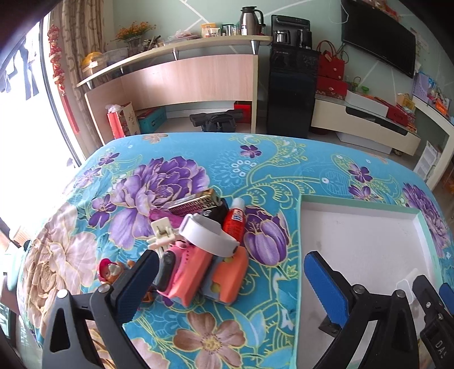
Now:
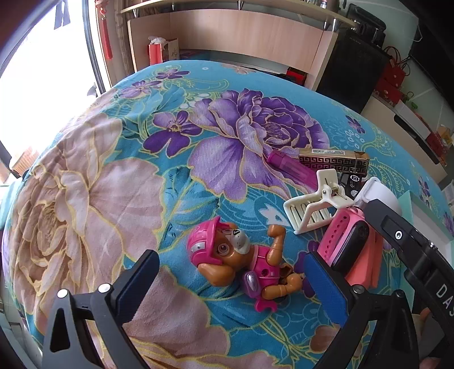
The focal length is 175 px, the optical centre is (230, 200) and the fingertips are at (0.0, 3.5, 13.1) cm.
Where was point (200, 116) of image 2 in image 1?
[116, 196]
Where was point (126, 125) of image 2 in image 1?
[79, 210]
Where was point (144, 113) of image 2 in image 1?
[88, 200]
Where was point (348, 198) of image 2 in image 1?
[171, 235]
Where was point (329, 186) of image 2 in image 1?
[159, 231]
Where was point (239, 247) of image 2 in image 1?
[112, 271]
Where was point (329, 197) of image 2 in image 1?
[157, 239]
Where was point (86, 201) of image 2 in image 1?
[64, 259]
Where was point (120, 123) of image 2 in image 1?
[76, 210]
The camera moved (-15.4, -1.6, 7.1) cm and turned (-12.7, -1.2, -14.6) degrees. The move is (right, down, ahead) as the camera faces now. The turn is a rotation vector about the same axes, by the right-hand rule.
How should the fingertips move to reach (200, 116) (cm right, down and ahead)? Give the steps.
Match in image 1: (116, 196)
Lens distortion: too large to triangulate
Estimated depth ~ 19.8 cm
Right of the camera ~ -3.7 cm
Down from the camera ~ -10.5 cm
From the fingertips = (right, down, depth) - fingertips = (-3.7, -10.5, 19.8) - (0.0, 3.5, 13.1) = (-3.7, -14.0, 6.7) cm
Would closing now pinch that exact spot? no
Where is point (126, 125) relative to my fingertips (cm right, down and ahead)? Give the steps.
Match in image 1: (79, 210)
Lens distortion: too large to triangulate
Estimated depth ~ 17.2 cm
Right of the camera ~ -12.8 cm
Down from the camera ~ -9.2 cm
From the fingertips = (right, down, depth) - fingertips = (-12.8, -9.2, 17.2) - (0.0, 3.5, 13.1) = (-12.8, -12.7, 4.1) cm
Would closing now pinch that exact spot? no
